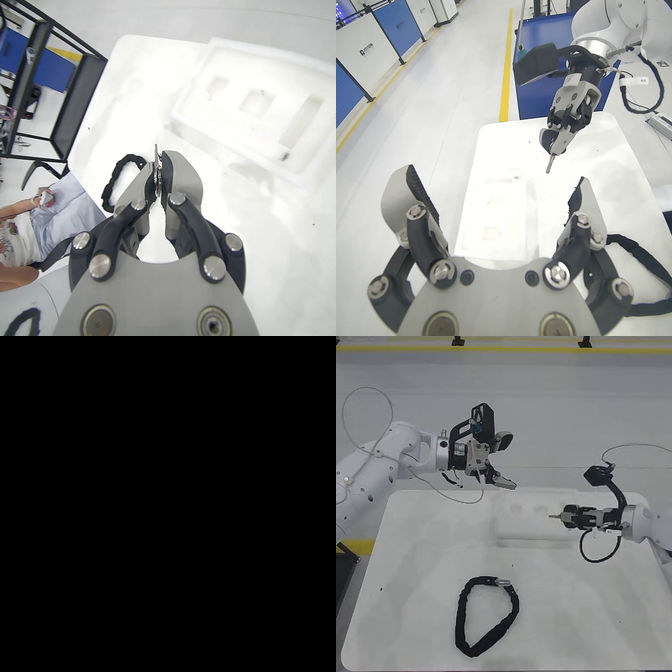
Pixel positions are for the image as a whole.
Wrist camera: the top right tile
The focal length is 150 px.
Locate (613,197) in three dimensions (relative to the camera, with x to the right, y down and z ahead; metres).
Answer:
(0.333, 0.089, 0.457)

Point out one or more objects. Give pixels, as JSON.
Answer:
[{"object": "key", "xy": [549, 165]}]

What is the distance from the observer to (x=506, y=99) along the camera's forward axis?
6.071 ft

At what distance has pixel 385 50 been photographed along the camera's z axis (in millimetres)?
2934

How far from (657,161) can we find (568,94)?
1374 mm

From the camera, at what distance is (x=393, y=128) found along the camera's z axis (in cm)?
198.3

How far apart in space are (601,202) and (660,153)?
1.19 metres

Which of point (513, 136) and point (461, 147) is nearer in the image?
point (513, 136)

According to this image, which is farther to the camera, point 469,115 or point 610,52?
point 469,115

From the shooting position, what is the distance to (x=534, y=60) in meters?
0.18

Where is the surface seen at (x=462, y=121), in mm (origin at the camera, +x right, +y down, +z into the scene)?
(-488, -536, 1766)

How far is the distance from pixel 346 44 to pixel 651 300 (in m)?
4.23

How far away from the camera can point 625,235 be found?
39.5cm

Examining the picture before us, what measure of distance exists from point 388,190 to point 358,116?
3.52 meters

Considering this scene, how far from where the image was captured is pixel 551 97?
27.31 inches

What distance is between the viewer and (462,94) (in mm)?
2111

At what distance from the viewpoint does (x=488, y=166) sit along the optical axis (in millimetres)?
566

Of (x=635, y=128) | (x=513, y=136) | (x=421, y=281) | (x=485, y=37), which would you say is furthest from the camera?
(x=485, y=37)
